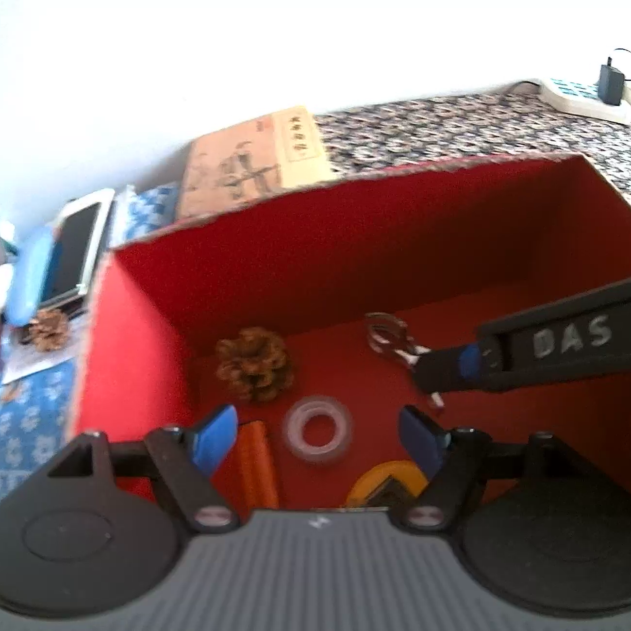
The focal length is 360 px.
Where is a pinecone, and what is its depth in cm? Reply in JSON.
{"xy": [255, 364], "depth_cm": 21.6}
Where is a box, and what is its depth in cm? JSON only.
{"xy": [141, 339], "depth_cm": 19.3}
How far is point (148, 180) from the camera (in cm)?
50.6
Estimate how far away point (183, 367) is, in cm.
24.1
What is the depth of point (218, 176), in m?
0.39
